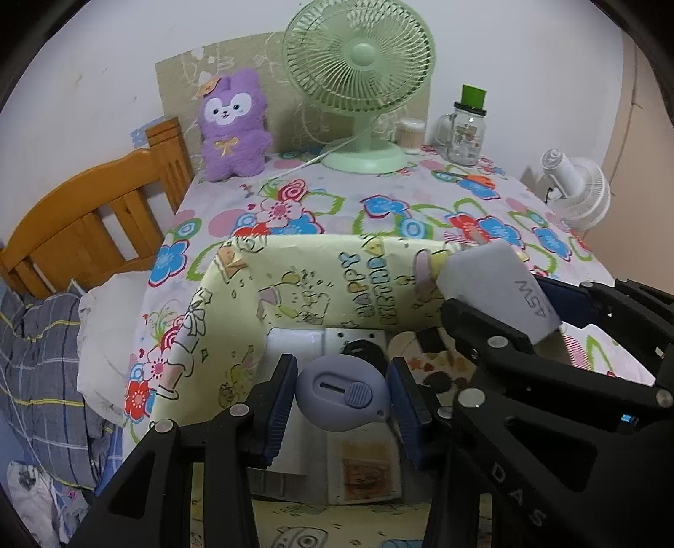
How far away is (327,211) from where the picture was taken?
329mm

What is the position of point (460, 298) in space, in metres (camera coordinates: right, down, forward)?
(0.055, 0.002, 0.109)

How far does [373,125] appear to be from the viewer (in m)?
0.500

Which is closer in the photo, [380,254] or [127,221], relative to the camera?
[380,254]

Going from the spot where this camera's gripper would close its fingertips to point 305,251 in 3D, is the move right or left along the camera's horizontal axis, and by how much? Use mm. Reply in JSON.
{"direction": "left", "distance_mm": 19}

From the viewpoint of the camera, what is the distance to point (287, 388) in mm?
99

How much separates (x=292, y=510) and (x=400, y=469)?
6.7cm

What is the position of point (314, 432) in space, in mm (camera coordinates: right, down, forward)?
(-15, 83, 141)

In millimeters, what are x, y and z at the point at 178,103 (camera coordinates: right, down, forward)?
(-327, -388, 340)

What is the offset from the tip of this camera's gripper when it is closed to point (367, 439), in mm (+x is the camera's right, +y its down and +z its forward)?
(16, 50, 5)

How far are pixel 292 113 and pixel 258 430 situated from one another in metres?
0.563

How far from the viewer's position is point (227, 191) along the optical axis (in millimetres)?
384

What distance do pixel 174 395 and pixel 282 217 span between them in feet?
0.916

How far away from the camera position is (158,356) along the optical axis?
7.68 inches

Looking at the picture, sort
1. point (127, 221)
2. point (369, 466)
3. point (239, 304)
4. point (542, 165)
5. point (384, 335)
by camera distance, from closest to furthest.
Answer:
point (369, 466), point (239, 304), point (384, 335), point (127, 221), point (542, 165)

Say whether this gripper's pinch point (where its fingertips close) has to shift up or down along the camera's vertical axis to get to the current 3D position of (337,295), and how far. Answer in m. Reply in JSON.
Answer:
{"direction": "up", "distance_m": 0.034}

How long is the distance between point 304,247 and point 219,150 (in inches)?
14.74

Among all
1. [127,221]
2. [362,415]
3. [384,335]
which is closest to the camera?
[362,415]

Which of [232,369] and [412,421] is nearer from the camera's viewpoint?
[412,421]

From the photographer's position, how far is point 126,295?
1.038 feet

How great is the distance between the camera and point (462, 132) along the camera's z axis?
1.362ft

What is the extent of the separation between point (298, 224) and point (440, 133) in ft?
1.407

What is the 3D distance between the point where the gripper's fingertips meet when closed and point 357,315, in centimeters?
5.5

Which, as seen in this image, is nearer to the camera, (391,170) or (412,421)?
(412,421)

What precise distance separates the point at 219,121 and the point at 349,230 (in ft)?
1.039

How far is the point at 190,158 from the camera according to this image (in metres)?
0.439

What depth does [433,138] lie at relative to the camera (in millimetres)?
538
